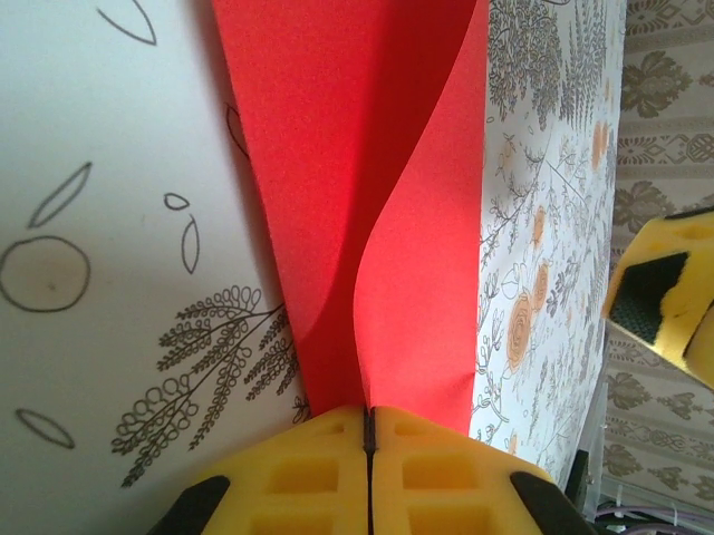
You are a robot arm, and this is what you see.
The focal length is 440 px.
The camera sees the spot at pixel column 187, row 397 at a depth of 6.7 cm.
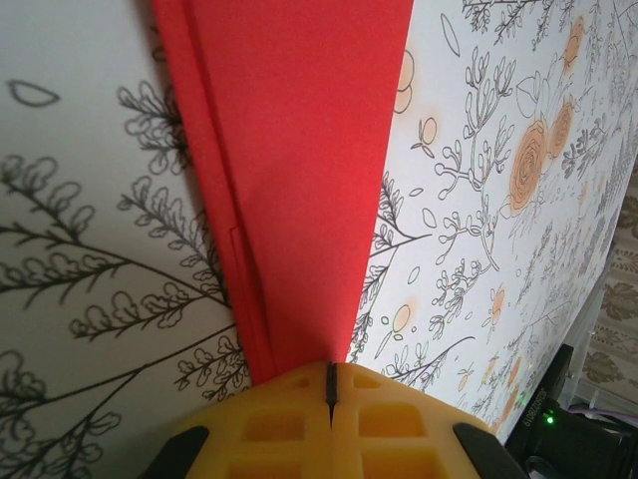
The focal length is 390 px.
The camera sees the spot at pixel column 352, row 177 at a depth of 7.7 cm.
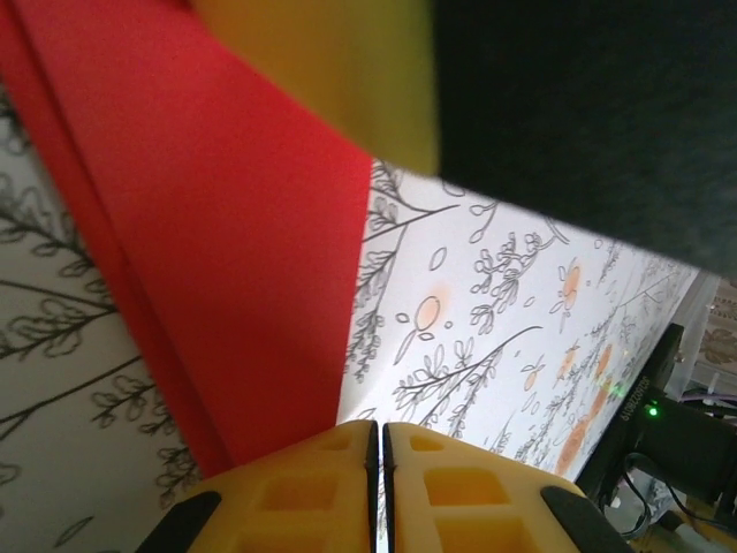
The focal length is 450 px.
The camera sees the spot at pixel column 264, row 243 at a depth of 6.9 cm.
